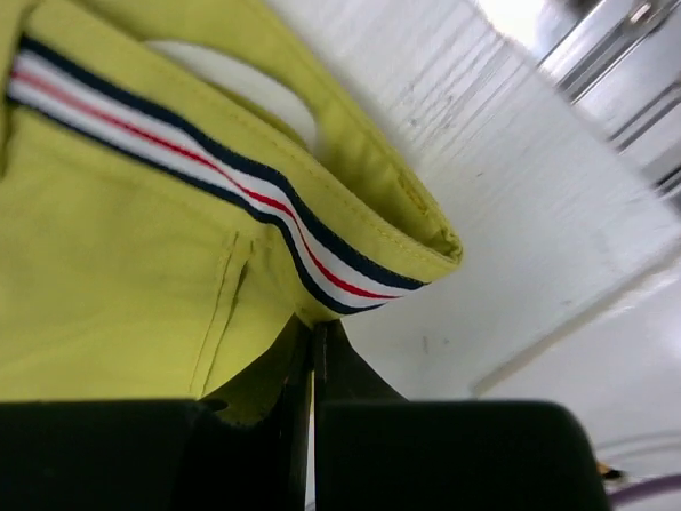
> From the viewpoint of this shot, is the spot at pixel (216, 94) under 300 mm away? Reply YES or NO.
YES
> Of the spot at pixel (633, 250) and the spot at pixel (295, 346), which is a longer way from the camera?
The spot at pixel (633, 250)
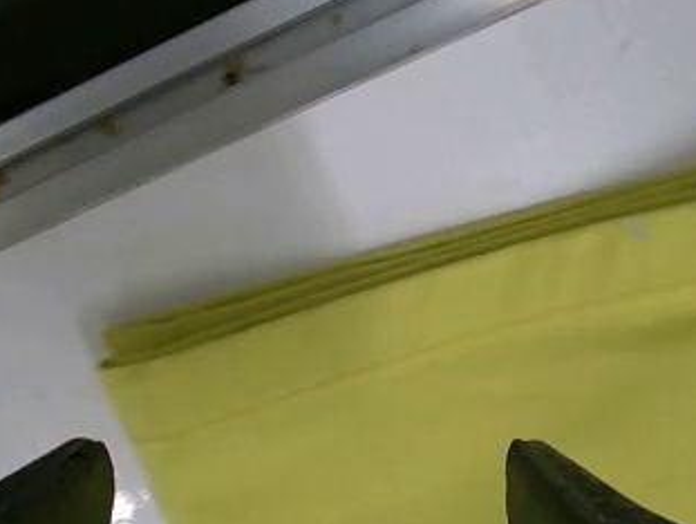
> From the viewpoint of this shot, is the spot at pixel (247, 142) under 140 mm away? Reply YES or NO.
NO
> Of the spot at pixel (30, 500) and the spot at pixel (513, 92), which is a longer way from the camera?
The spot at pixel (513, 92)
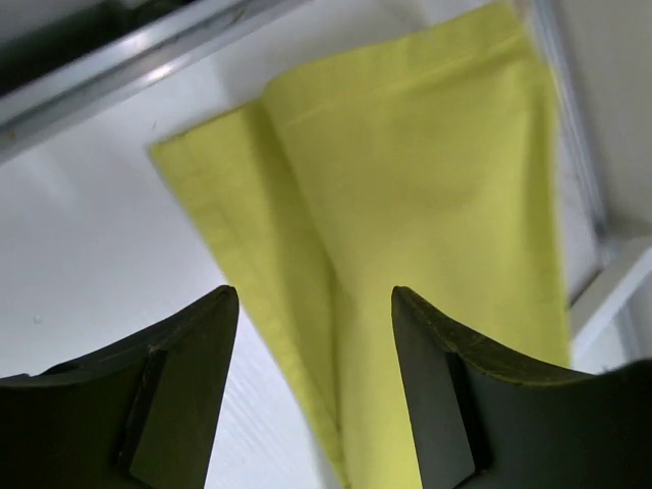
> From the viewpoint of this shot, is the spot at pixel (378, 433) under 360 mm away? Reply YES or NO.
YES
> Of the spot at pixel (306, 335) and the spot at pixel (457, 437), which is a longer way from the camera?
The spot at pixel (306, 335)
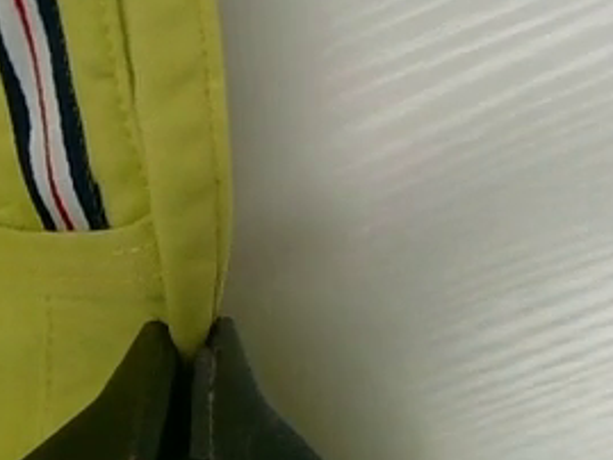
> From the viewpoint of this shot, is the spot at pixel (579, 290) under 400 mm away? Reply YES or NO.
YES
